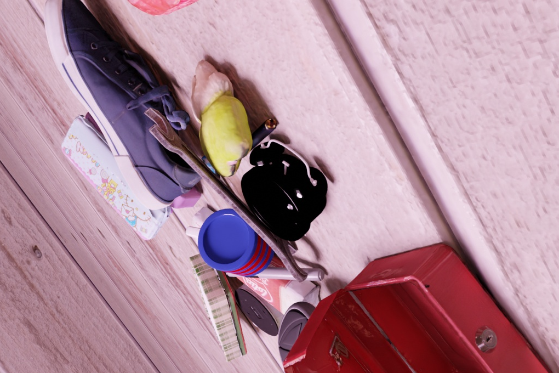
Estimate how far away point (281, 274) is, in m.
0.64
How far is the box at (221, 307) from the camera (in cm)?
89.2
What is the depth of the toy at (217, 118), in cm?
52.5
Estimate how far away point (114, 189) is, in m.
0.71
